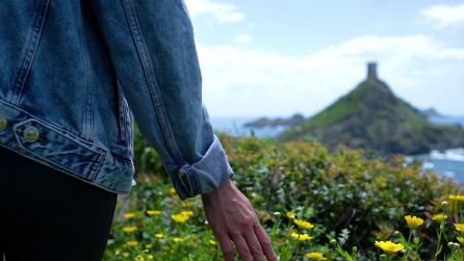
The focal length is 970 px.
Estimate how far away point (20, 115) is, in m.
1.715
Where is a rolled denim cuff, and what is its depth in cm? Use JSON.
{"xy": [202, 173], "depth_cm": 189.9}
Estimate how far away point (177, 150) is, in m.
1.908
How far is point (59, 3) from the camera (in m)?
1.755
